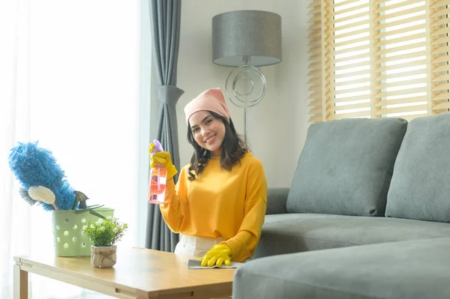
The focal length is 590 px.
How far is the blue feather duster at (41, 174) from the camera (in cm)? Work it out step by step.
Endpoints: (24, 142), (60, 209)
Actual span ≈ 28.6 cm
Span in the image = √((60 − 24)² + (209 − 142)²) = 76 px
Depth = focal length × actual span ÷ span in the image = 590 × 28.6 ÷ 76 = 222.0 cm
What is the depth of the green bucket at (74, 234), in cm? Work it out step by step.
Endpoints: (51, 216), (113, 216)
Actual span ≈ 23.0 cm
Span in the image = 113 − 51 = 62 px
Depth = focal length × actual span ÷ span in the image = 590 × 23.0 ÷ 62 = 218.9 cm
